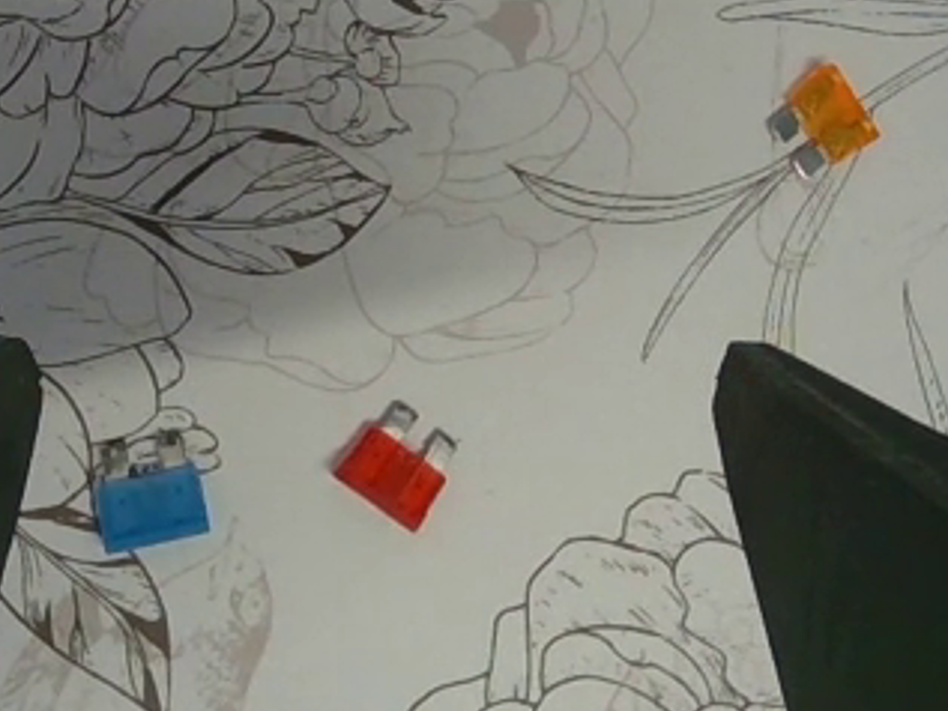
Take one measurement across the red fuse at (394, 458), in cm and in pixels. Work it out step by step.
Actual size ~ 1.8 cm
Opposite edges: (363, 436), (438, 490)
Size in the image = sqrt((438 - 363)**2 + (490 - 436)**2) = 92 px
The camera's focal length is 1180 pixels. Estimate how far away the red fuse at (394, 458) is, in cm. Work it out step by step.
Distance = focal length * actual size / size in the image = 1180 * 1.8 / 92 = 23.1 cm
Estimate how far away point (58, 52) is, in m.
0.210
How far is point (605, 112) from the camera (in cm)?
23.7
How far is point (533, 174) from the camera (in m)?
0.233
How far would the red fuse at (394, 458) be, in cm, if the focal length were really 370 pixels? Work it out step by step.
Distance = focal length * actual size / size in the image = 370 * 1.8 / 92 = 7.2 cm
